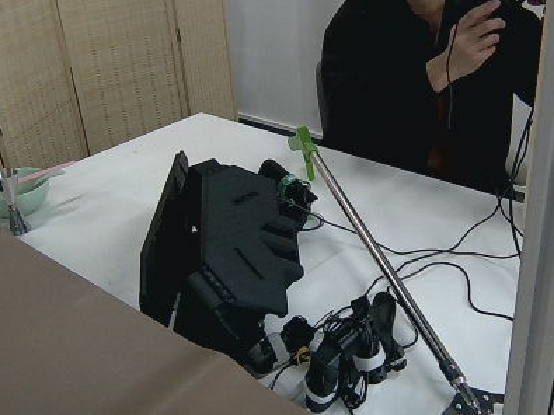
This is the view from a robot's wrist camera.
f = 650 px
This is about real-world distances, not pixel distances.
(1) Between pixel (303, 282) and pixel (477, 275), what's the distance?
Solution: 0.272 meters or so.
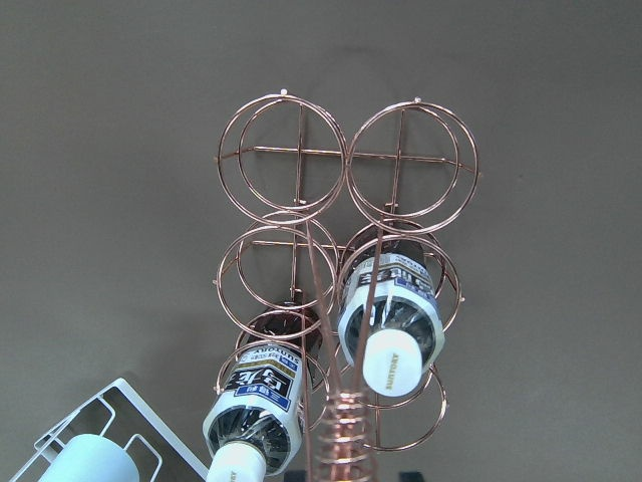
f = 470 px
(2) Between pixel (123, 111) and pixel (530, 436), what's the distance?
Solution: 0.508 meters or so.
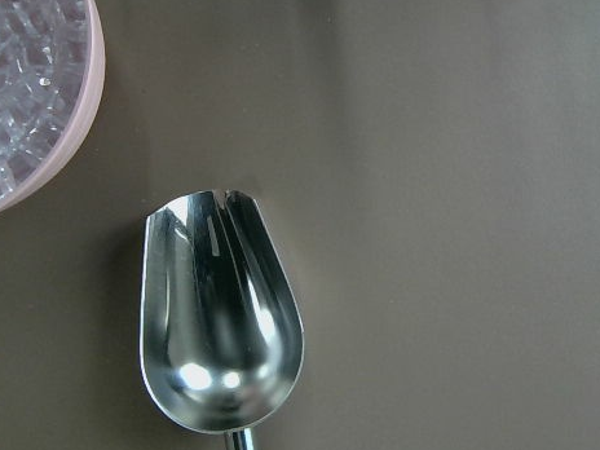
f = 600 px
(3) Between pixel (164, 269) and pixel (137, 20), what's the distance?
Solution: 0.168 meters or so.
